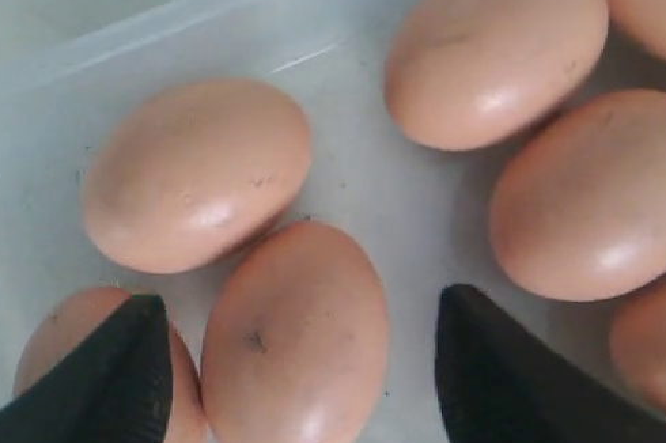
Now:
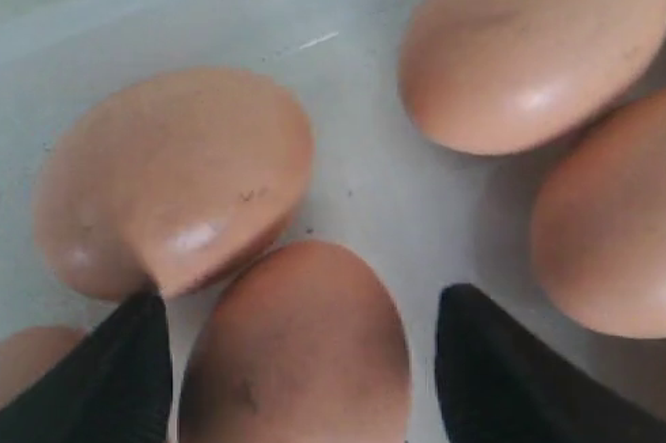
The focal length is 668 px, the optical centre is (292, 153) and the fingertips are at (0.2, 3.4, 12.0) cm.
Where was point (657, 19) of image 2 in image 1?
[594, 37]
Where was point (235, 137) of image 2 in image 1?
[248, 135]
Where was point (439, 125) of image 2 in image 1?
[414, 126]
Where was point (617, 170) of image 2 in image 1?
[559, 162]
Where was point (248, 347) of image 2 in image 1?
[257, 305]
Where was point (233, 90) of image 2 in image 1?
[246, 96]
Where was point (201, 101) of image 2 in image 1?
[219, 106]
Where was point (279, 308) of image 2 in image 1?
[282, 275]
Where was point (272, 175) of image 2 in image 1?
[278, 166]
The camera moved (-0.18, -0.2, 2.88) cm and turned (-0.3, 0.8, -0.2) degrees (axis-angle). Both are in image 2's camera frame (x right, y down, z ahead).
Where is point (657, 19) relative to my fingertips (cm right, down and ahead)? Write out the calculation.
Match in image 1: (594, 37)
Lens distortion: small
Without the rotation = (594, 37) rotated by (0.3, -0.8, 0.2) degrees = (584, 35)
Shift in x = 584 - 657 = -73 px
Pixels from centre = 584 - 292 = 292 px
Depth = (focal length × move right - pixels from centre × move ahead) / shift = (668 × (-0.18) - 292 × 2.88) / (-73) = (-120.24 - 840.96) / (-73) = -961.2 / (-73) = 13.2 cm
Right of the camera = (x - centre x) × depth / focal length = (657 - 292) × 13.2 / 668 = 7.2 cm
Down from the camera = (y - centre y) × depth / focal length = (19 - 153) × 13.2 / 668 = -2.6 cm
Offset = (right, down, depth) - fingertips = (7.2, -2.6, 13.2) - (0.2, 3.4, 12.0) = (7.0, -6.0, 1.2) cm
Is that point where the fingertips would close? no
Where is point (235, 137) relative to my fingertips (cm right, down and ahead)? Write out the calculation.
Match in image 1: (248, 135)
Lens distortion: small
Without the rotation = (248, 135) rotated by (0.3, -0.8, 0.2) degrees = (239, 131)
Shift in y = 131 - 137 = -6 px, too small to triangulate
Estimated depth ≈ 12.1 cm
Right of the camera = (x - centre x) × depth / focal length = (235 - 292) × 12.1 / 668 = -1.0 cm
Down from the camera = (y - centre y) × depth / focal length = (137 - 153) × 12.1 / 668 = -0.3 cm
Offset = (right, down, depth) - fingertips = (-1.0, -0.3, 12.1) - (0.2, 3.4, 12.0) = (-1.2, -3.7, 0.1) cm
Is that point where the fingertips would close? no
